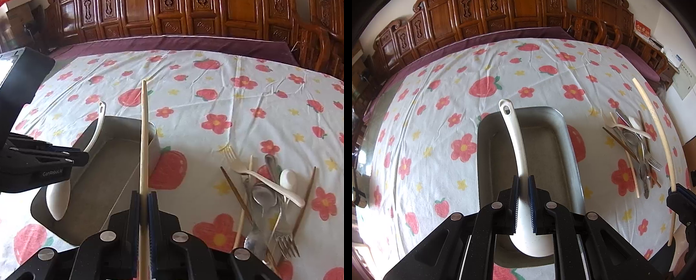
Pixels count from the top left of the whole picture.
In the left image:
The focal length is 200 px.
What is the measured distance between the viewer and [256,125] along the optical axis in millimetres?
353

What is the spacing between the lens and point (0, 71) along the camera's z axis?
98mm

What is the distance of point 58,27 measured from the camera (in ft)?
4.696

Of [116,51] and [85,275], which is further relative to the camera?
[116,51]

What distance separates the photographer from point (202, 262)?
6.4 cm

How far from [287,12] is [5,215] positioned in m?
1.477

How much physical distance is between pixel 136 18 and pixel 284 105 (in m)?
1.231

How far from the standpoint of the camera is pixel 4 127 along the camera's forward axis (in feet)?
0.317

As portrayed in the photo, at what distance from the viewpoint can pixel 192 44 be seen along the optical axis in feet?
3.207

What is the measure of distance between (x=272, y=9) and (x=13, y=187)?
52.54 inches

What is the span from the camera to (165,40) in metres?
1.085

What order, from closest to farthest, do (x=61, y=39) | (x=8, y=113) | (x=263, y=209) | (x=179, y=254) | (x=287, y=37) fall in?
(x=179, y=254), (x=8, y=113), (x=263, y=209), (x=287, y=37), (x=61, y=39)

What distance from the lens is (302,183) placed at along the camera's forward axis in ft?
0.840

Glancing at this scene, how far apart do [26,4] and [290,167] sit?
7.537ft

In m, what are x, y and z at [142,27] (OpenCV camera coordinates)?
(-0.187, -0.798, 1.235)

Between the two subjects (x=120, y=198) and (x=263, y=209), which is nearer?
(x=120, y=198)

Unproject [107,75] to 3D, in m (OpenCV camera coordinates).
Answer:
(-0.194, -0.203, 0.571)
